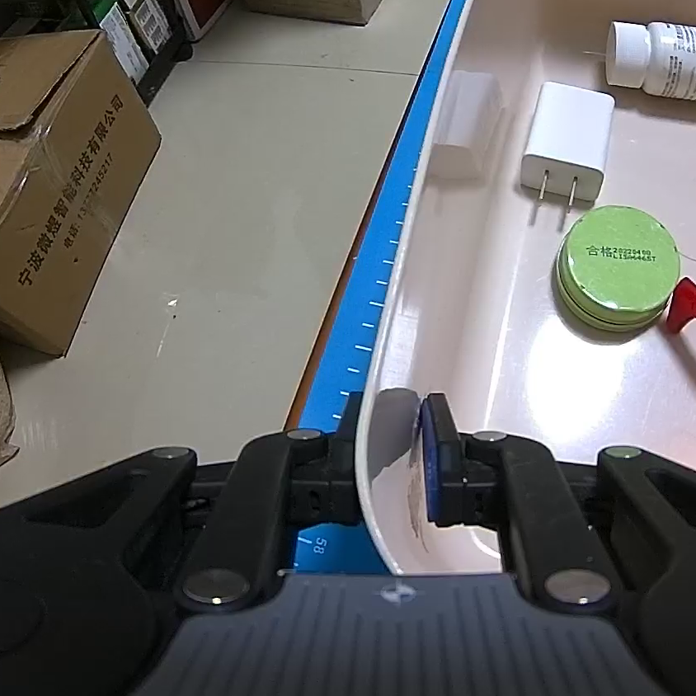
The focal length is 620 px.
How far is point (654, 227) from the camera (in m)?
0.23
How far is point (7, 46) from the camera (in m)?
0.74
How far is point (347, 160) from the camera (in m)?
0.87
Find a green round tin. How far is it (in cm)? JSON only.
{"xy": [617, 268], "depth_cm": 22.4}
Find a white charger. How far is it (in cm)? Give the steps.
Position in the image: (567, 143)
Edge pixels: (528, 134), (606, 153)
Size in the image = √((606 − 528)² + (153 − 134)²) = 80 px
Real size ≈ 3.4 cm
Distance from the camera = focal length × real size / size in the image = 620 × 3.4 / 80 = 26.4 cm
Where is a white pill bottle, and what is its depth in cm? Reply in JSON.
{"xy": [670, 62], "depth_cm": 26.3}
